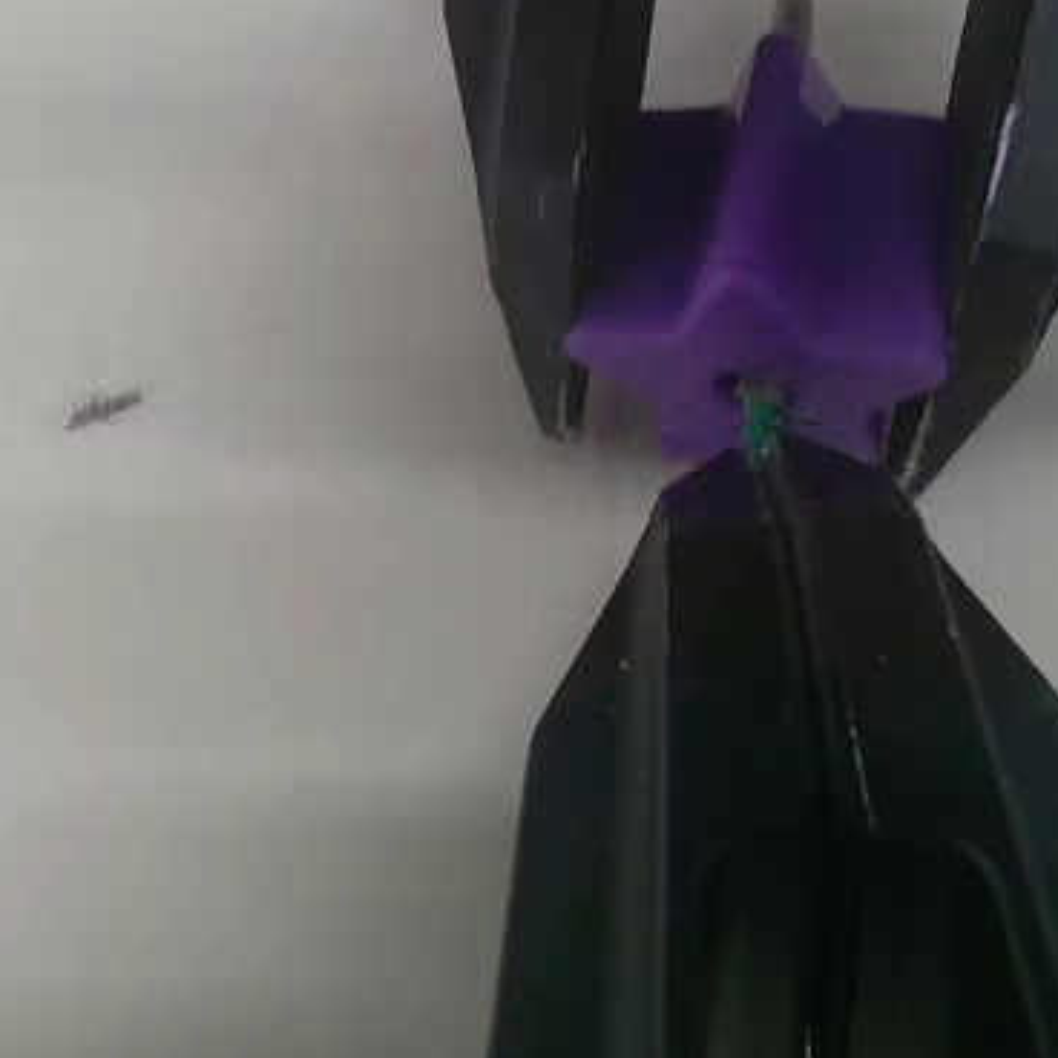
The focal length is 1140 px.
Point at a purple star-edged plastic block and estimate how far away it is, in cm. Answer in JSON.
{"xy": [771, 257], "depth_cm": 8.9}
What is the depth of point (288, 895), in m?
0.090
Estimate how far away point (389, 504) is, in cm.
10.9
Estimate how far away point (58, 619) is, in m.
0.102
